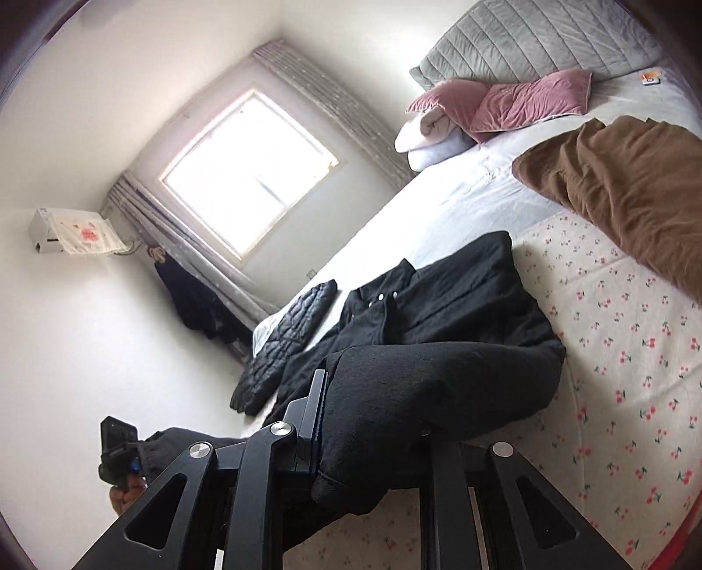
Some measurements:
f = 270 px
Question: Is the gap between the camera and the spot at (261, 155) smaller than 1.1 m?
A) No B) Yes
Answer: A

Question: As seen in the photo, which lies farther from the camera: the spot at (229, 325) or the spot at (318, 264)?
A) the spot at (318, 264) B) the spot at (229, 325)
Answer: A

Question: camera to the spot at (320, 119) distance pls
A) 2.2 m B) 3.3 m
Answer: A

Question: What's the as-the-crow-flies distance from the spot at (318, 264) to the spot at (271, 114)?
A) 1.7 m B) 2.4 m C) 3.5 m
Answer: A

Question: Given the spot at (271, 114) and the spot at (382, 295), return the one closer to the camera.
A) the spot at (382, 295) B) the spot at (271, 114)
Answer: A

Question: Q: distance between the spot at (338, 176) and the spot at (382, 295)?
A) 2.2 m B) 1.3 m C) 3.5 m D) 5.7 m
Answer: A

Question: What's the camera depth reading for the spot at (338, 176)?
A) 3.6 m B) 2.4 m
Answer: B

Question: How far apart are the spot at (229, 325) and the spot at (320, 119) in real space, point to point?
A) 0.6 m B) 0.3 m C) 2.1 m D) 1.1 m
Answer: C

